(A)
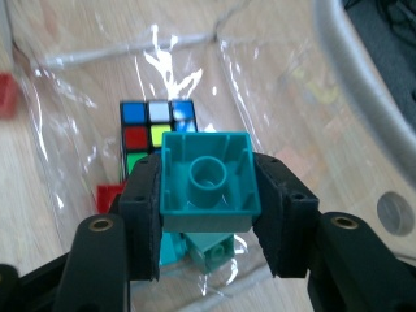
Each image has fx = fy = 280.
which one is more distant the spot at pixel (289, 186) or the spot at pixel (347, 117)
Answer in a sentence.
Depth comparison of the spot at pixel (289, 186) and the spot at pixel (347, 117): the farther is the spot at pixel (347, 117).
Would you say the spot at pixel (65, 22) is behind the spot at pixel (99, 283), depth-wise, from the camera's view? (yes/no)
Yes
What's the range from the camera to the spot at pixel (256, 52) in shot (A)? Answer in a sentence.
The range from the camera to the spot at pixel (256, 52) in shot (A) is 325 millimeters.
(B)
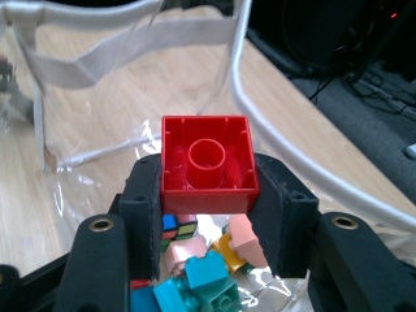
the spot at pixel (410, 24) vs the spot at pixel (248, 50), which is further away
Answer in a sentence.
Of the spot at pixel (410, 24) and the spot at pixel (248, 50), the camera is farther from the spot at pixel (410, 24).
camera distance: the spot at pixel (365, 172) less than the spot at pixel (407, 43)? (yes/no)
Yes
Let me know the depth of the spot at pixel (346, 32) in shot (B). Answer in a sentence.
The estimated depth of the spot at pixel (346, 32) in shot (B) from the camera is 1480 millimeters.
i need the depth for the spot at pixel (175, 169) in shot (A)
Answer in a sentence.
The picture puts the spot at pixel (175, 169) in shot (A) at a depth of 110 millimeters.
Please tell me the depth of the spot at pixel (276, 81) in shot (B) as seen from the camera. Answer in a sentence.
Seen from the camera, the spot at pixel (276, 81) in shot (B) lies at a depth of 489 millimeters.
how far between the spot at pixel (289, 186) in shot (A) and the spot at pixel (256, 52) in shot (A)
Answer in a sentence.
The spot at pixel (256, 52) in shot (A) lies at a distance from the spot at pixel (289, 186) in shot (A) of about 277 millimeters.
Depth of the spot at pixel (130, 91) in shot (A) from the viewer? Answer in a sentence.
The depth of the spot at pixel (130, 91) in shot (A) is 262 millimeters.
